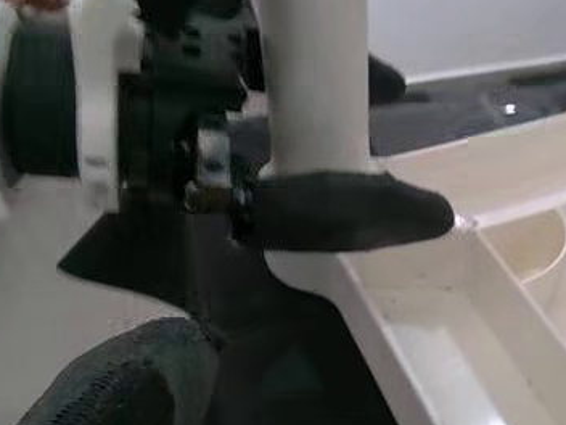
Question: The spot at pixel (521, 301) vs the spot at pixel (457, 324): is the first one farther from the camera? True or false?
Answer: false

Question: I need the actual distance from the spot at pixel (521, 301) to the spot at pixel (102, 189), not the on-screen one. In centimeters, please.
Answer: approx. 13.8 cm

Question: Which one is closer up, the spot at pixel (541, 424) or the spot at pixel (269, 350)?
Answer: the spot at pixel (541, 424)

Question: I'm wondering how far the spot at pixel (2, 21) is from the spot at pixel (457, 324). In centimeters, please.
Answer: approx. 18.0 cm

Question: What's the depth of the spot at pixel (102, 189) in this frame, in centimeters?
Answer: approx. 21.3 cm

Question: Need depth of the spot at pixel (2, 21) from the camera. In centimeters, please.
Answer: approx. 20.4 cm

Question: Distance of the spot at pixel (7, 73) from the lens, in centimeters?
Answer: approx. 20.3 cm

